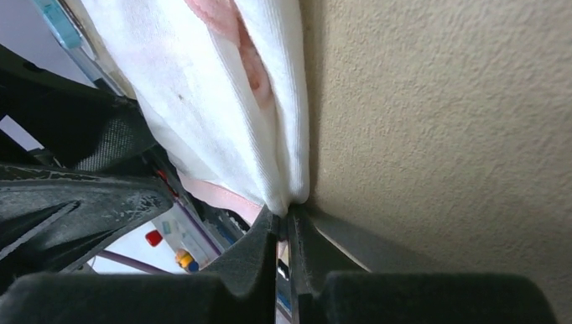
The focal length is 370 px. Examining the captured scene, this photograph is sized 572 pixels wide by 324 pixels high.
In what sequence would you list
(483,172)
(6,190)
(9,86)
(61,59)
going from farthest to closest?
1. (61,59)
2. (9,86)
3. (6,190)
4. (483,172)

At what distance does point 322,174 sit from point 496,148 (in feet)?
0.20

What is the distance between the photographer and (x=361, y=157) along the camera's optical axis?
3.56 inches

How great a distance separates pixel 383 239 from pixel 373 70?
5.7 cm

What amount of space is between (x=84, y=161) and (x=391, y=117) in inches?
7.61

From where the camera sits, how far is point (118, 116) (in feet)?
0.64

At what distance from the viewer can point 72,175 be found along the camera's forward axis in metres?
0.14

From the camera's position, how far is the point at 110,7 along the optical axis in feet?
0.35

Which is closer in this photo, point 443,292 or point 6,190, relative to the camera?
point 443,292

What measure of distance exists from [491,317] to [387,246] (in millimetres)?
78

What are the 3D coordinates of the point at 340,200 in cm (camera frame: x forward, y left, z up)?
(11.4, -1.7, -1.2)

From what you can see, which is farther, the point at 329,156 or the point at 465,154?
the point at 329,156

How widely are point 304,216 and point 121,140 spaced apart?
0.13 metres

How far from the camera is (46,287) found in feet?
0.11

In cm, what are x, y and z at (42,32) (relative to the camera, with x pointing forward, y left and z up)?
(52.6, 35.1, 18.6)

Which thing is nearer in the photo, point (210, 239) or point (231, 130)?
point (231, 130)

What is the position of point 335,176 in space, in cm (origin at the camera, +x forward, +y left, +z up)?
(10.7, -1.5, -0.4)

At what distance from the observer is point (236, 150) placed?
0.386 feet

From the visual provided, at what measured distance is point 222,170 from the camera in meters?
0.14

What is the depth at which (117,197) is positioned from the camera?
146 millimetres

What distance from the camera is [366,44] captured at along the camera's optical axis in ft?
0.22

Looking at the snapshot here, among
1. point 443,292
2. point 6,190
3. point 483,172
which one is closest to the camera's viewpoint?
point 443,292
